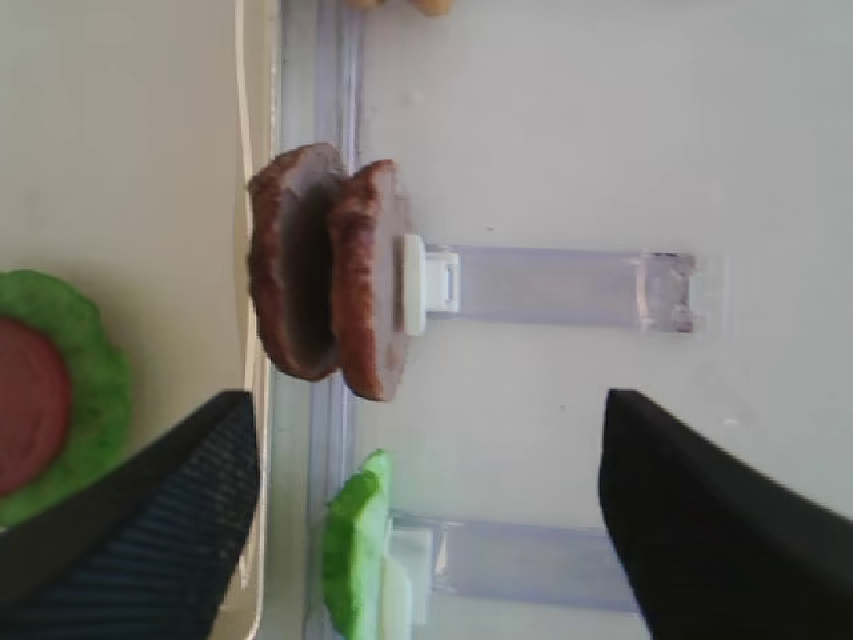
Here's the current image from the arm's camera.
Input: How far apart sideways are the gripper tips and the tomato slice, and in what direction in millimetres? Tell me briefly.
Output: From here, 175 millimetres left.
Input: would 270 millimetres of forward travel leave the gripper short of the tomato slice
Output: no
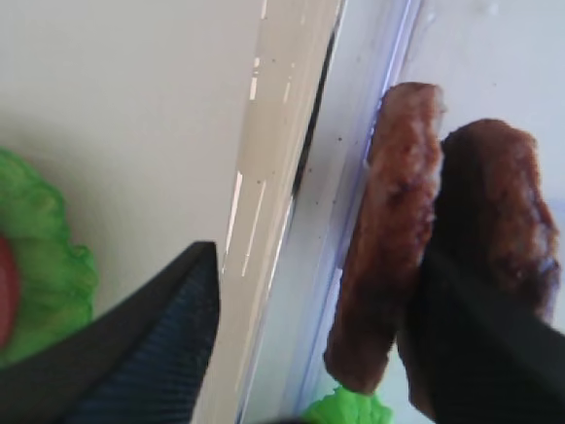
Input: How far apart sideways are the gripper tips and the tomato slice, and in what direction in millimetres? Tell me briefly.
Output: From here, 111 millimetres left.
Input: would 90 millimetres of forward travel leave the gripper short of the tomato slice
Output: no
